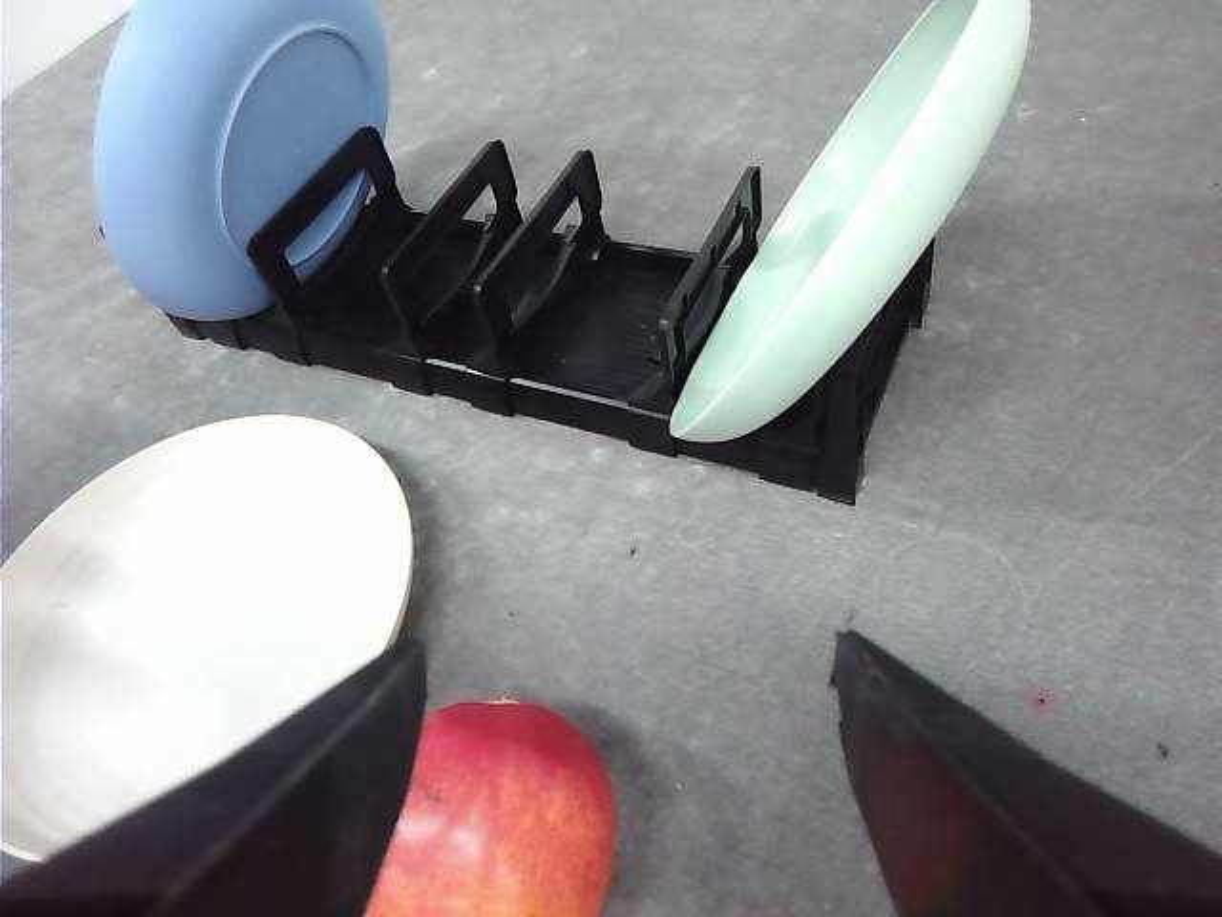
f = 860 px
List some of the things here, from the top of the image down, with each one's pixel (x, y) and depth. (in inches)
1. blue plate: [212, 113], 14.1 in
2. light green plate: [904, 155], 9.1 in
3. black dish rack: [545, 314], 17.7 in
4. white plate: [218, 579], 15.4 in
5. red apple: [510, 810], 9.1 in

